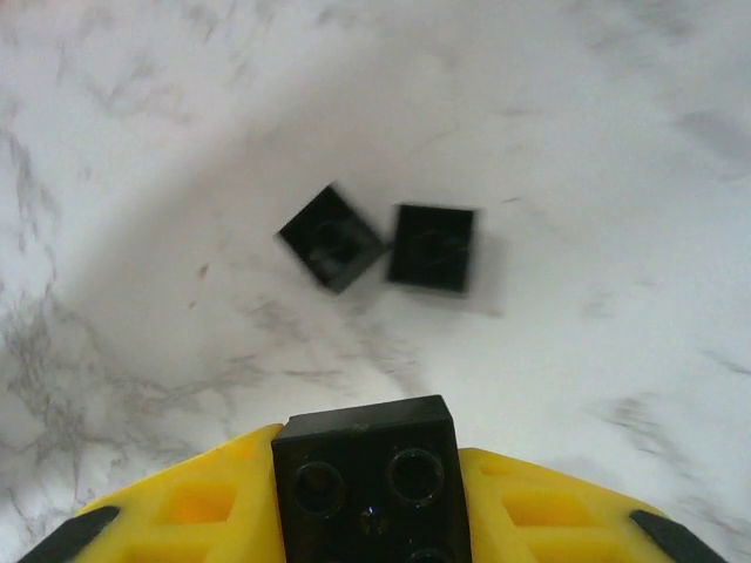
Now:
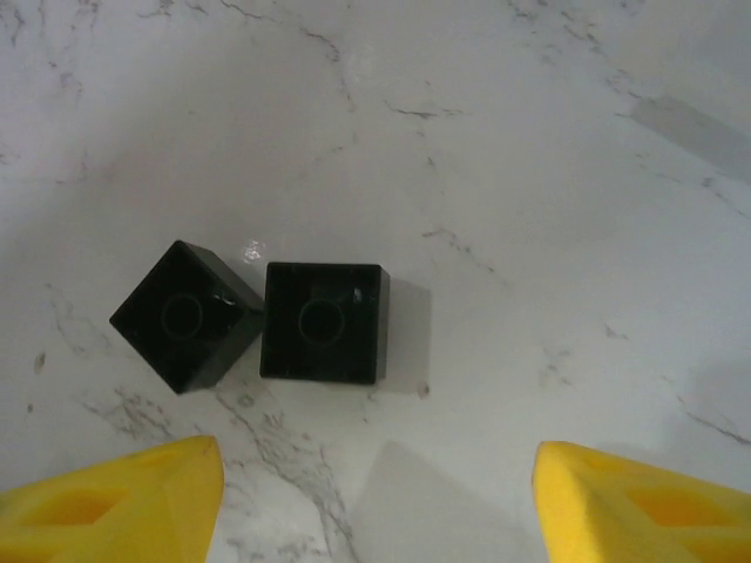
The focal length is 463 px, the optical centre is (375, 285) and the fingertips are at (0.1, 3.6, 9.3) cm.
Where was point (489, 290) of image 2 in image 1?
[553, 245]
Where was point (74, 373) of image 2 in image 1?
[228, 281]
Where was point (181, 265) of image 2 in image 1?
[331, 201]
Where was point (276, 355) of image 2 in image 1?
[396, 268]
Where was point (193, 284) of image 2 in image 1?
[337, 216]
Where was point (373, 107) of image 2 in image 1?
[475, 104]
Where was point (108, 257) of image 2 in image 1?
[264, 198]
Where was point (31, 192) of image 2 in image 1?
[208, 148]
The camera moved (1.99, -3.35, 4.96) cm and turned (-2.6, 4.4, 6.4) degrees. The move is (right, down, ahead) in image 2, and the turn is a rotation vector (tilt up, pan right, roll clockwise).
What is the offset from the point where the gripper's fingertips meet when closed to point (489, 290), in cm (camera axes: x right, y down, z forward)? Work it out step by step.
In image 1: (553, 245)
Lens distortion: small
Corrected for the turn = (553, 245) rotated by (2.6, -4.4, -6.4) degrees = (508, 208)
Disparity in y = 208 - 290 = -82 px
Pixels from centre = 208 - 285 = -77 px
Depth = (focal length × move down - pixels from centre × move ahead) / disparity = (463 × (-3.35) - (-77) × 4.96) / (-82) = (-1551.05 - (-381.92)) / (-82) = -1169.13 / (-82) = 14.3 cm
Right of the camera = (x - centre x) × depth / focal length = (489 - 375) × 14.3 / 463 = 3.5 cm
Down from the camera = (y - centre y) × depth / focal length = (290 - 285) × 14.3 / 463 = 0.2 cm
Offset = (right, down, depth) - fingertips = (3.5, 0.2, 14.3) - (0.1, 3.6, 9.3) = (3.4, -3.4, 5.0) cm
Would the fingertips close on that exact spot? no
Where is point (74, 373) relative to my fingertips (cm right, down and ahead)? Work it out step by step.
In image 1: (228, 281)
Lens distortion: small
Corrected for the turn = (228, 281) rotated by (2.6, -4.4, -6.4) degrees = (187, 279)
Disparity in x = 187 - 74 = 113 px
Pixels from centre = 187 - 375 = -188 px
Depth = (focal length × move right - pixels from centre × move ahead) / disparity = (463 × 1.99 - (-188) × 4.96) / 113 = (921.37 - (-932.48)) / 113 = 1853.85 / 113 = 16.4 cm
Right of the camera ≈ -10.8 cm
Down from the camera ≈ 3.2 cm
Offset = (right, down, depth) - fingertips = (-10.8, 3.2, 16.4) - (0.1, 3.6, 9.3) = (-10.9, -0.4, 7.1) cm
Would the fingertips close on that exact spot? no
